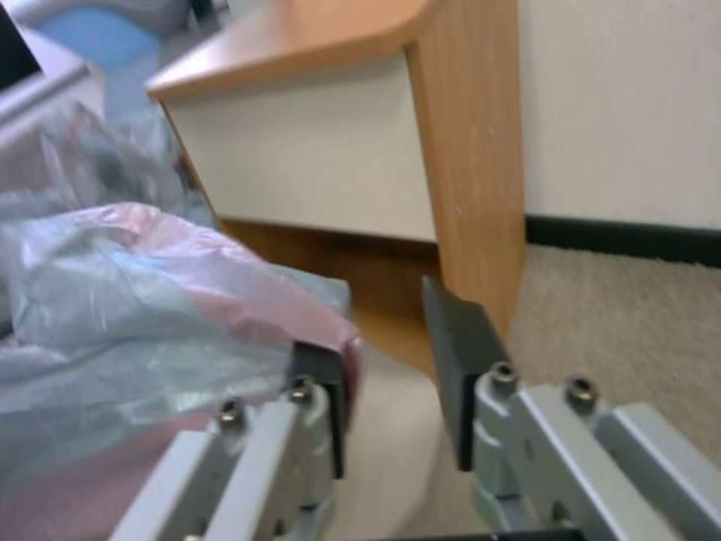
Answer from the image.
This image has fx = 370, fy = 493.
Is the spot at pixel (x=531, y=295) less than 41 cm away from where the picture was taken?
No

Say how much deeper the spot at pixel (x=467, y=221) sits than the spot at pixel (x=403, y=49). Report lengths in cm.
Around 12.4 cm

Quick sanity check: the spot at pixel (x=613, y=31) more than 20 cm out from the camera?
Yes

